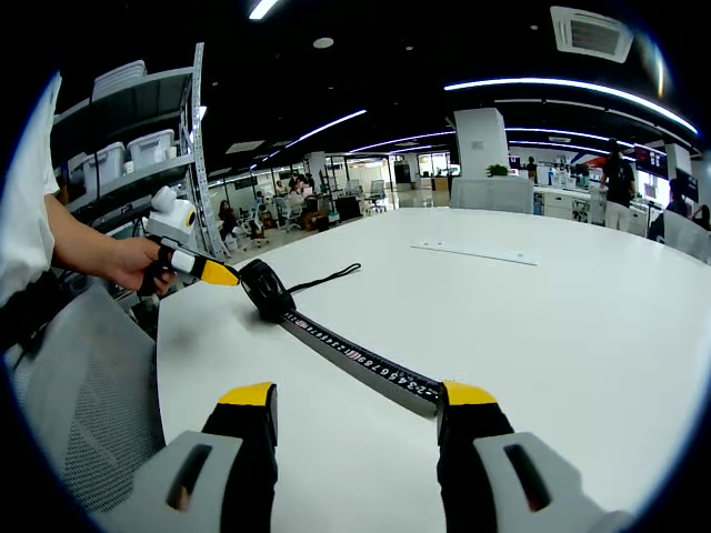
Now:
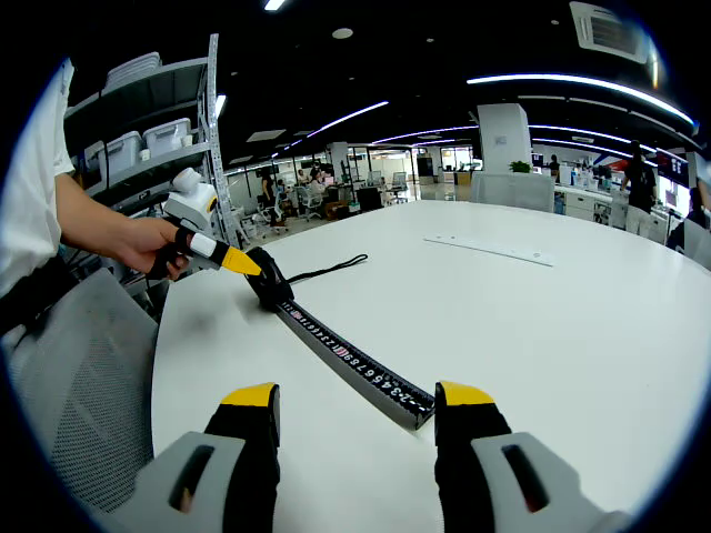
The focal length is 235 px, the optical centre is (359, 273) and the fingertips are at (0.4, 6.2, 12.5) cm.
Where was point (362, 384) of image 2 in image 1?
[378, 382]
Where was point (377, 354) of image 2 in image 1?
[386, 355]
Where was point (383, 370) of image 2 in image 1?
[397, 368]
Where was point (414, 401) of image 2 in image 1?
[430, 391]
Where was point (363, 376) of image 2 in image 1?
[379, 375]
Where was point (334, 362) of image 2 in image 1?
[347, 365]
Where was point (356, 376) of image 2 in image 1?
[371, 376]
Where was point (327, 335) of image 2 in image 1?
[336, 341]
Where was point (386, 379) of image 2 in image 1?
[400, 375]
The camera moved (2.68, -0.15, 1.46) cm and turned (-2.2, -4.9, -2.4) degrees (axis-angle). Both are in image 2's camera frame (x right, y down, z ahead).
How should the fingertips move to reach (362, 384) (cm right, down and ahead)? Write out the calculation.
Match in image 1: (378, 382)
Lens distortion: small
Corrected for the turn = (378, 382) rotated by (2.2, 4.9, 2.4) degrees = (394, 373)
Parallax in x = 394 - 362 = 32 px
Pixels from centre = 394 - 359 = 35 px
Depth = (focal length × move right - pixels from centre × move ahead) / parallax = (235 × 2.68 - 35 × 1.46) / 32 = (629.8 - 51.1) / 32 = 578.7 / 32 = 18.1 cm
Right of the camera ≈ 0.2 cm
Down from the camera ≈ 9.3 cm
Offset = (right, down, depth) - fingertips = (0.2, 9.3, 18.1) - (0.4, 6.2, 12.5) = (-0.2, 3.1, 5.6) cm
Between the fingers? no
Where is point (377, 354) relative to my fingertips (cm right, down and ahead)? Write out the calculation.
Match in image 1: (386, 355)
Lens distortion: small
Corrected for the turn = (386, 355) rotated by (2.2, 4.9, 2.4) degrees = (403, 347)
Parallax in x = 403 - 377 = 26 px
Pixels from centre = 403 - 359 = 44 px
Depth = (focal length × move right - pixels from centre × move ahead) / parallax = (235 × 2.68 - 44 × 1.46) / 26 = (629.8 - 64.24) / 26 = 565.56 / 26 = 21.8 cm
Right of the camera ≈ 1.7 cm
Down from the camera ≈ 7.9 cm
Offset = (right, down, depth) - fingertips = (1.7, 7.9, 21.8) - (0.4, 6.2, 12.5) = (1.3, 1.7, 9.3) cm
Between the fingers? no
